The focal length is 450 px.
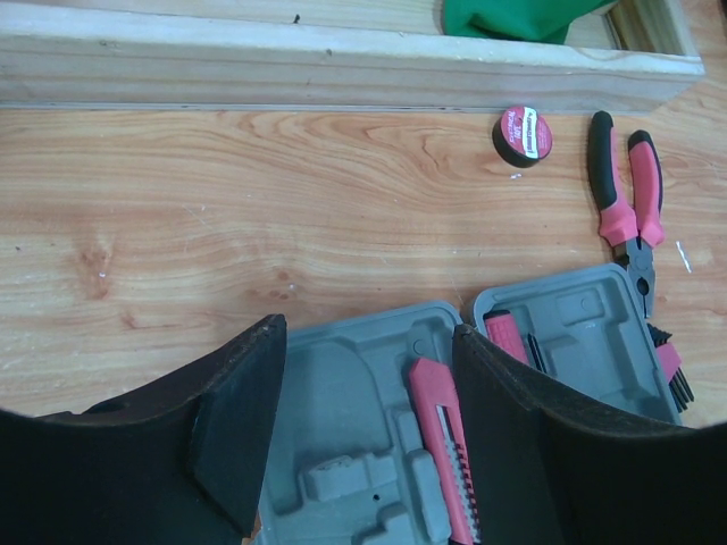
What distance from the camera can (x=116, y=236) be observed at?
221 millimetres

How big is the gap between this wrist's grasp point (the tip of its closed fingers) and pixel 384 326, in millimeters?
84

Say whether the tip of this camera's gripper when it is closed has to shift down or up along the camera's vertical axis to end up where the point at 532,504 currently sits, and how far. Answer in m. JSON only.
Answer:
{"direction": "down", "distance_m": 0.020}

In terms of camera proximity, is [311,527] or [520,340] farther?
[520,340]

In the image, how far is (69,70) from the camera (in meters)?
0.205

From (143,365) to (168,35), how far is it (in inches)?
6.05

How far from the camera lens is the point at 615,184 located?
314 mm

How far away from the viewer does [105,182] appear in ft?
0.741

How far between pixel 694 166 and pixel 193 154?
1.311 feet

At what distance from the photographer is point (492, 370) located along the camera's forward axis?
100 millimetres

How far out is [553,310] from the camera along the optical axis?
0.904ft

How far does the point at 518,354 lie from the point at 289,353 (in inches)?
4.98

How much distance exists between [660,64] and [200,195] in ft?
1.060

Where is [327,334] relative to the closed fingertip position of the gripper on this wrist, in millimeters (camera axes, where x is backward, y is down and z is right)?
(-78, 11, -21)

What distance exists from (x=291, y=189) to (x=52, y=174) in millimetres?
119

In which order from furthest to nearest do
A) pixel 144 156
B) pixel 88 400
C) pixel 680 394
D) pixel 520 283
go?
pixel 680 394 > pixel 520 283 > pixel 144 156 > pixel 88 400

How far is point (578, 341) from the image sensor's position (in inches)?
10.83

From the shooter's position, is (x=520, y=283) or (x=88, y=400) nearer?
(x=88, y=400)

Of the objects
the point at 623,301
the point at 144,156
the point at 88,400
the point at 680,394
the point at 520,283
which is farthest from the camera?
the point at 680,394

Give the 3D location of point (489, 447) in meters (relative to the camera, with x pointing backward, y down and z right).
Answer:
(-0.100, 0.039, 0.027)

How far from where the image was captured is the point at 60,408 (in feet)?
0.643

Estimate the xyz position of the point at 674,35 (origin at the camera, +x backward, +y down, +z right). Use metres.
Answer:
(-0.330, -0.181, 0.228)

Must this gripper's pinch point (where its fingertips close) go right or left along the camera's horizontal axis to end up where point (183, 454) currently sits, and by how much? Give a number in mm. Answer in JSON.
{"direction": "left", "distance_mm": 29}

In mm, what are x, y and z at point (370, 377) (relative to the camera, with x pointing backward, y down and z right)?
(-236, 54, 0)

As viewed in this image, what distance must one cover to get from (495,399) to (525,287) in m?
0.181

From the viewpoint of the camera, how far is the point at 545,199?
1.031 ft
